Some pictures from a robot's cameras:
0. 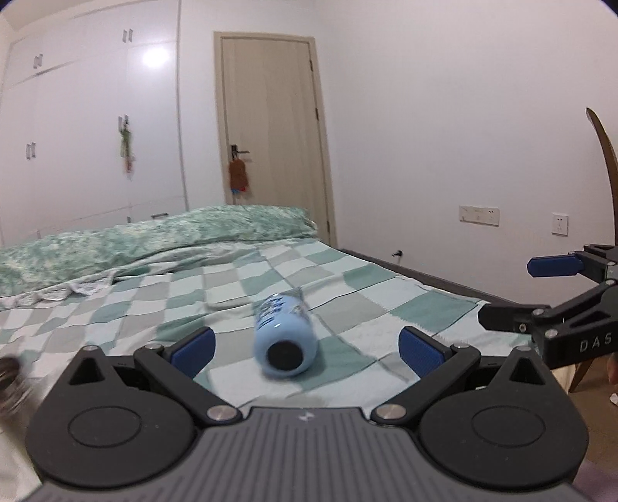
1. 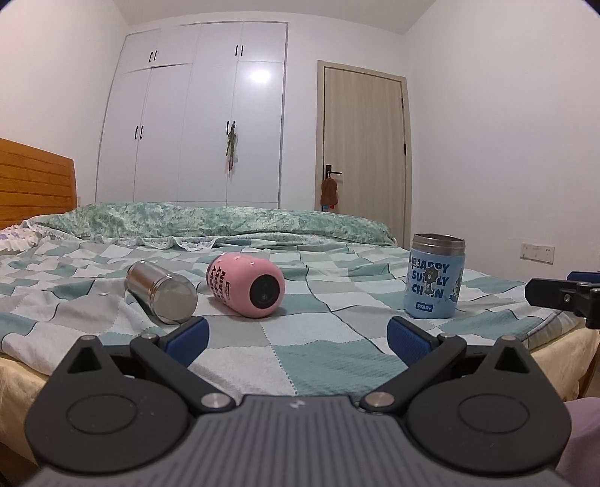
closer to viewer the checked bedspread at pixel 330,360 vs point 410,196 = The checked bedspread at pixel 330,360.
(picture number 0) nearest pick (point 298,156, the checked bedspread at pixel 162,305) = The checked bedspread at pixel 162,305.
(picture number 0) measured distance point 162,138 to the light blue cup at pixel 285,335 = 2.06 meters.
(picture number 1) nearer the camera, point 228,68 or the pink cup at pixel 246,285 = The pink cup at pixel 246,285.
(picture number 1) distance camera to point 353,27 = 2.19 meters.
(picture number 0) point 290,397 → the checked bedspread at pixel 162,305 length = 0.45 meters.
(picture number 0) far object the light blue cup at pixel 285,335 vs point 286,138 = Point 286,138.
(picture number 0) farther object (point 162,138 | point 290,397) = Point 162,138.
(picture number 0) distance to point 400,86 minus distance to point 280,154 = -0.71 meters.
